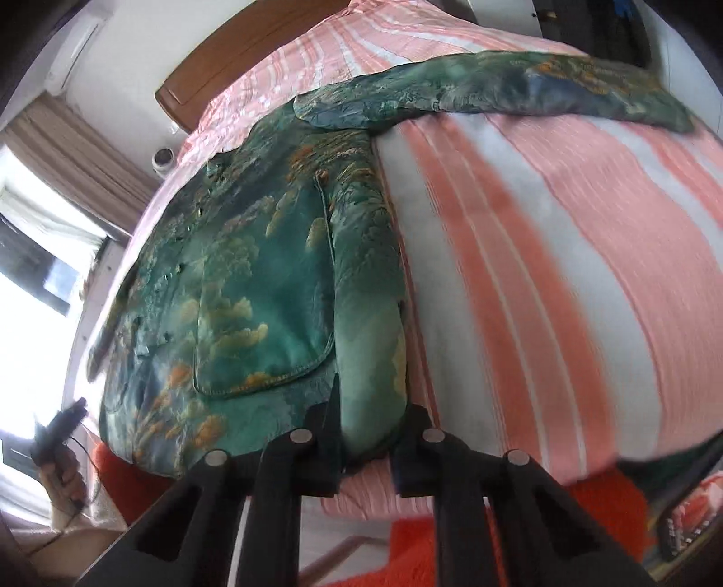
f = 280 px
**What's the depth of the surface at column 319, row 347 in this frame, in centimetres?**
14 centimetres or so.

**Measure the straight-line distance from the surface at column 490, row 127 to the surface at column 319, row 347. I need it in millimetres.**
They're about 224 millimetres apart.

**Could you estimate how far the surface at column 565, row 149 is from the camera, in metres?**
About 0.14 metres from the camera.

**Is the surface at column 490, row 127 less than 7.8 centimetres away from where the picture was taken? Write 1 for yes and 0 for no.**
0

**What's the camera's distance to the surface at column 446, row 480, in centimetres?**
The camera is 6 centimetres from the surface at column 446, row 480.

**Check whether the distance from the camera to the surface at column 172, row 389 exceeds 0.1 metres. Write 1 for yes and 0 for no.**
1

